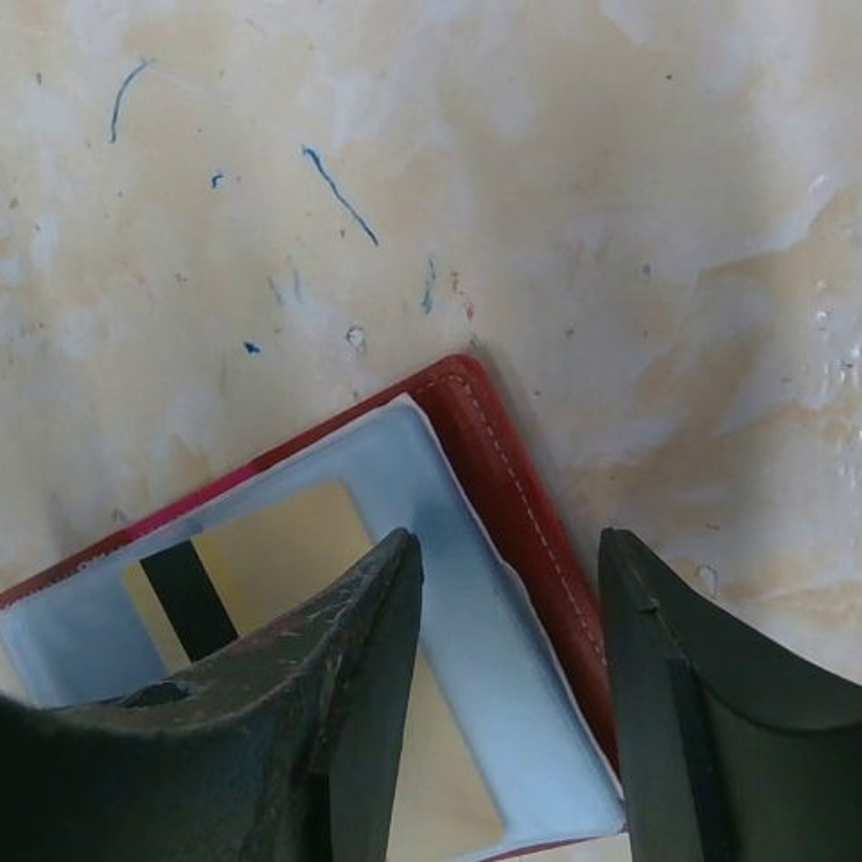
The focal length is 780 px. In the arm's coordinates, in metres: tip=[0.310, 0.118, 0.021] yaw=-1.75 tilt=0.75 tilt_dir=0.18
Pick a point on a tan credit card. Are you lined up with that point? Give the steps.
Tan credit card: pixel (234, 575)
Spot straight below the gripper: (524, 532)
Gap right in the picture ≈ -0.069 m
Gap up in the picture ≈ -0.017 m
Picture right, in the arm's axes = (cos(yaw), sin(yaw)) = (cos(-1.75), sin(-1.75)) = (-0.178, -0.984)
Picture up, in the arm's axes = (-sin(yaw), cos(yaw)) = (0.984, -0.178)
Move = gap right × picture right + gap up × picture up = -0.069 × (-0.178, -0.984) + (-0.017) × (0.984, -0.178) = (-0.004, 0.071) m
New position = tip + move = (0.310, 0.118) + (-0.004, 0.071) = (0.306, 0.189) m
Length of the move = √((-0.004)² + 0.071²) = 0.071 m
Lined up (within 0.02 m)? 0.071 ≥ 0.02, so no
